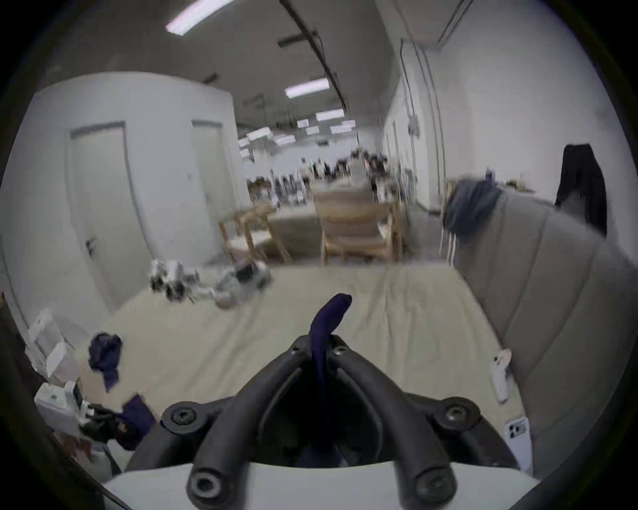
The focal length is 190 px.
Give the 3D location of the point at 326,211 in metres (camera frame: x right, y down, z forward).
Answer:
(0.045, -0.279, 1.165)

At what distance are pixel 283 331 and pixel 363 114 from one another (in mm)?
8111

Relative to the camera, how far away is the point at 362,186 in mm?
991

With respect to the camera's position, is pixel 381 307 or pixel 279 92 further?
pixel 279 92

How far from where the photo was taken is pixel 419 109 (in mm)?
2306

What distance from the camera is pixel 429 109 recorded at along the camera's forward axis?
2.18 m

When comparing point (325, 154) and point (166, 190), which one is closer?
point (166, 190)

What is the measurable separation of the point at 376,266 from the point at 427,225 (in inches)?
91.12

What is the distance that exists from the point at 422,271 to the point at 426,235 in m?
1.82

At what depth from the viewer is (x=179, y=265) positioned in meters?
0.86

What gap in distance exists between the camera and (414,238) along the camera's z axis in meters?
2.22

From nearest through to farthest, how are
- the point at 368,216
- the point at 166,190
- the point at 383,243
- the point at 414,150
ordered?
the point at 368,216 < the point at 383,243 < the point at 166,190 < the point at 414,150

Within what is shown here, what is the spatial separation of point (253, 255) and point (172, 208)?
1.69m

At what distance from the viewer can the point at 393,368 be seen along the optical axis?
394mm

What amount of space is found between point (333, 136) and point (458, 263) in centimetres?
758.7

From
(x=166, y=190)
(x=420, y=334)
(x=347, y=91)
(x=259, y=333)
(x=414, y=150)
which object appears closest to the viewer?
(x=420, y=334)

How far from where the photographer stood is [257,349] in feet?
1.68

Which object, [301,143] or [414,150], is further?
[301,143]

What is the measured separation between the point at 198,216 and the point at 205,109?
6.410 feet

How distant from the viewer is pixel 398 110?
146.18 inches

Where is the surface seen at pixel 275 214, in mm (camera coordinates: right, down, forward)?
(-529, -498, 2238)

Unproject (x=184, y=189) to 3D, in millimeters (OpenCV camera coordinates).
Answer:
(-1953, -958, 2184)

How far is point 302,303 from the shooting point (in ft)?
2.30
